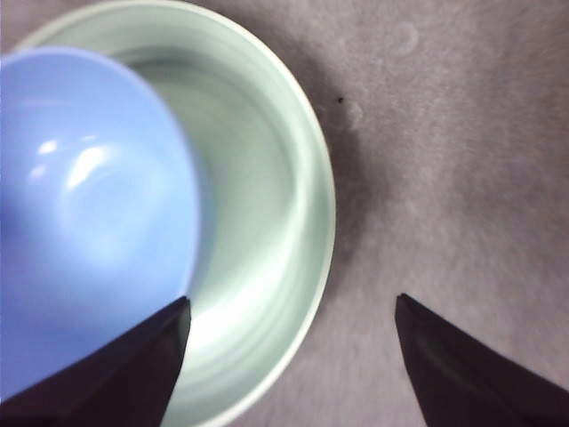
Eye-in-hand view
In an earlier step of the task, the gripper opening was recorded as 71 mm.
<question>At what distance from the camera does point column 181, row 204 appear? Answer in a sentence.</question>
<answer>That's 20.4 cm.</answer>
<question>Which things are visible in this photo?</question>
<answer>The photo shows a blue rounded container, a pale green round dish, a mottled surface and two dark gripper fingers.</answer>
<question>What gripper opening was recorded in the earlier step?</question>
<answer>The recorded gripper opening was 71 mm.</answer>
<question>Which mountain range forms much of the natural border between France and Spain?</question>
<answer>The Pyrenees</answer>
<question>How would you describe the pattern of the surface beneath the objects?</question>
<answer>Mottled, greyish-brown</answer>
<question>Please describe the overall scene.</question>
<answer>A blue, glossy, rounded container overlaps a pale green round dish on the left side of the view. Both are seen from above against a mottled greyish-brown surface. Two dark gripper fingers extend into the view from the bottom edge.</answer>
